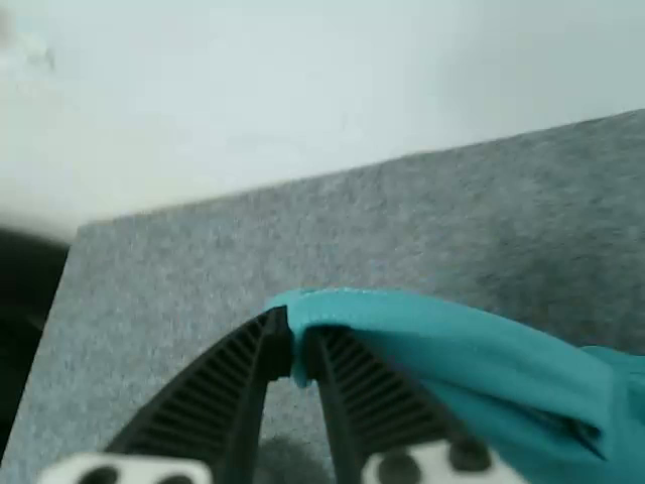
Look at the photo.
Report the depth value at the spot at (156, 292). (in inches) Round it.
17in
Give the depth of the spot at (315, 270) relative to the camera. (in inches) Round it.
15in
Guess how far the spot at (242, 308) is from the lens. (in inches) Round it.
15in
Can you tell how far the spot at (387, 448) is from the camera in inches? Round it.
3in
